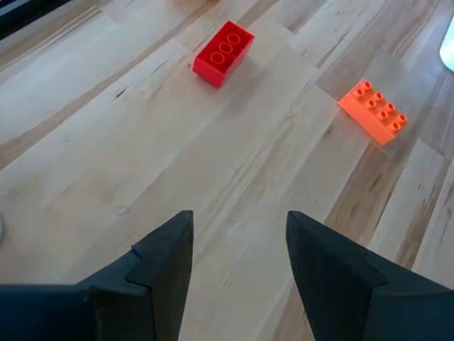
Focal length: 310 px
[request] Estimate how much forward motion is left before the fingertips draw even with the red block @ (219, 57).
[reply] 209 millimetres
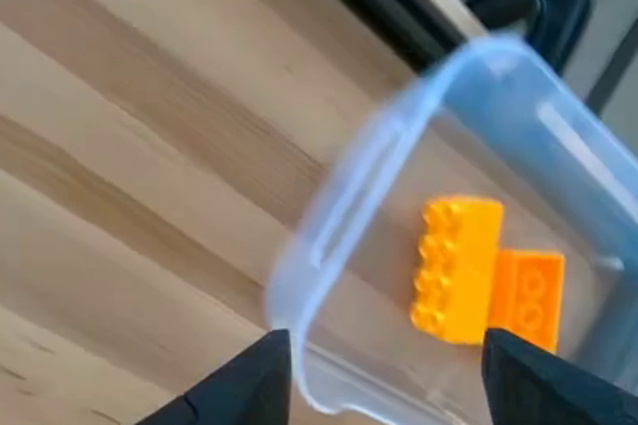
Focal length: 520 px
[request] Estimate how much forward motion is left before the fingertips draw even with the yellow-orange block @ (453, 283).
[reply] 115 millimetres
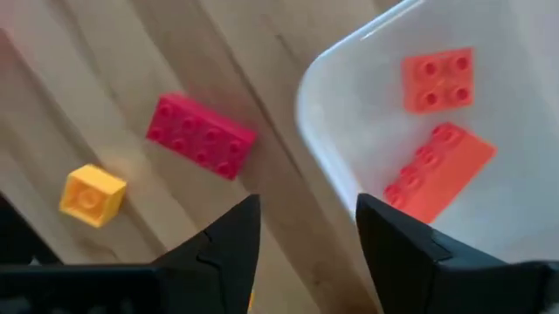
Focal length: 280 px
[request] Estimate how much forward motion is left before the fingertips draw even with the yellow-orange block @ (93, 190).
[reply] 81 millimetres
